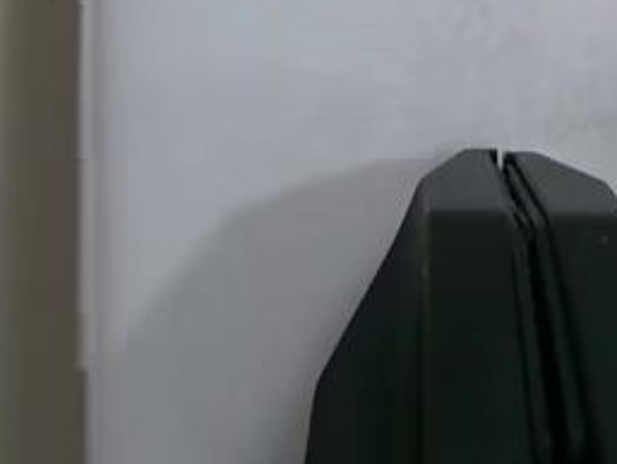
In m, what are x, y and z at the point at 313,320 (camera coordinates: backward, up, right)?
(-0.089, -0.008, 0.001)

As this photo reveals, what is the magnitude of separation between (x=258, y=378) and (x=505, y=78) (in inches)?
1.62

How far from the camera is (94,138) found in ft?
0.323

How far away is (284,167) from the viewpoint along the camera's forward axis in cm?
9.4

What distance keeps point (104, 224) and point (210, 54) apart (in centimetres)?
2.0

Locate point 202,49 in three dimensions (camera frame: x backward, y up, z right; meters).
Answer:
(-0.098, 0.019, -0.011)

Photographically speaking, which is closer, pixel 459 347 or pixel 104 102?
pixel 459 347

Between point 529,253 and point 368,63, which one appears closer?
point 529,253

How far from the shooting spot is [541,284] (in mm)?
69

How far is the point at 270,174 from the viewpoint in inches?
3.69

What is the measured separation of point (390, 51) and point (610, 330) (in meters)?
0.045

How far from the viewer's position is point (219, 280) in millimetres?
90

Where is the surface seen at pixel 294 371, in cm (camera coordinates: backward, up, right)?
(-8.7, -1.2, -0.1)

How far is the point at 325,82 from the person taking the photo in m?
0.097

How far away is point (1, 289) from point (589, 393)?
0.233ft

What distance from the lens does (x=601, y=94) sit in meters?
0.101

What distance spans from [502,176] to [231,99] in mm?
28

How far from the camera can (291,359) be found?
0.287ft

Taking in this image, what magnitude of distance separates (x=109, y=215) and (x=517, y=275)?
43mm

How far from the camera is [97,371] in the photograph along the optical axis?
0.296 feet

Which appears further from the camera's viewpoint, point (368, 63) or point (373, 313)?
point (368, 63)
